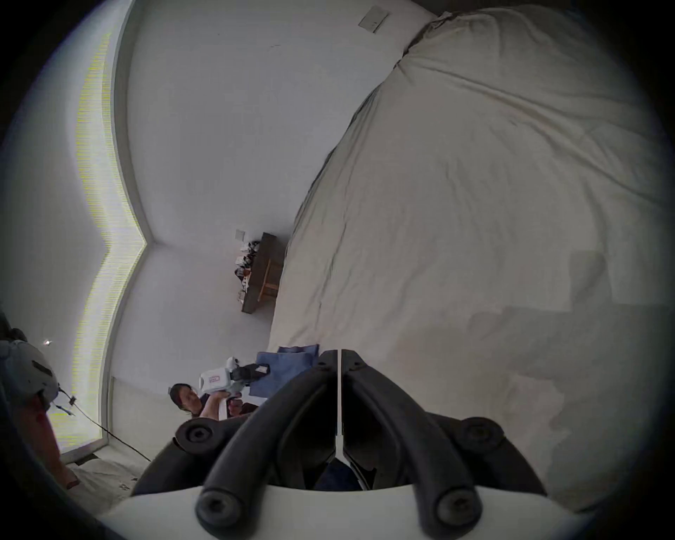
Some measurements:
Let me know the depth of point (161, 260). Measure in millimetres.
2029 millimetres
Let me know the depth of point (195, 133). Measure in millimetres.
1008 millimetres
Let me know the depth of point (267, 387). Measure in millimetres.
496 millimetres
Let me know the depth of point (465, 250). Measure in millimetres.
214 millimetres
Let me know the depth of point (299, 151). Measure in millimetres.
1240 millimetres
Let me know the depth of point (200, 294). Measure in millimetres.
2167 millimetres
